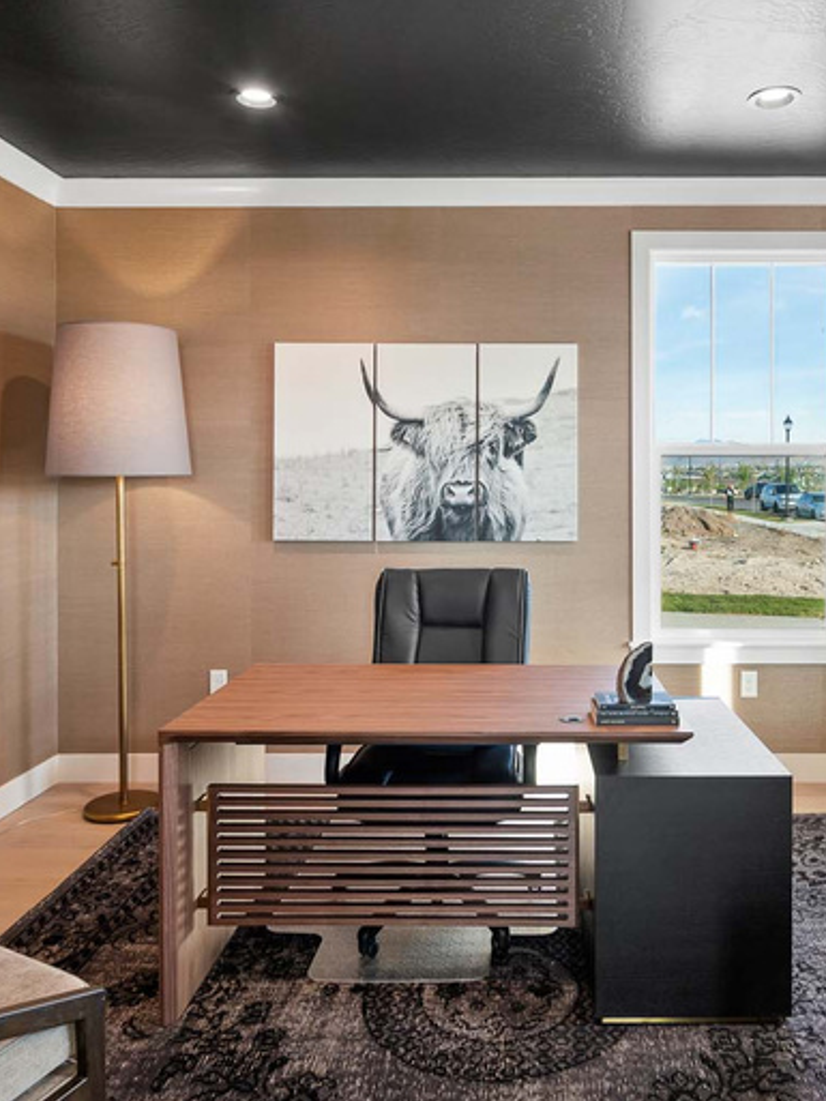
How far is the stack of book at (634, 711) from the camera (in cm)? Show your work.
Edges: (590, 709), (677, 711)
Physical size ~ 21.7 cm
Size in the image = sqrt((677 - 590)**2 + (711 - 709)**2) = 87 px
Focal length ~ 940 px
Distance from the camera = focal length * physical size / size in the image = 940 * 21.7 / 87 = 234.5 cm
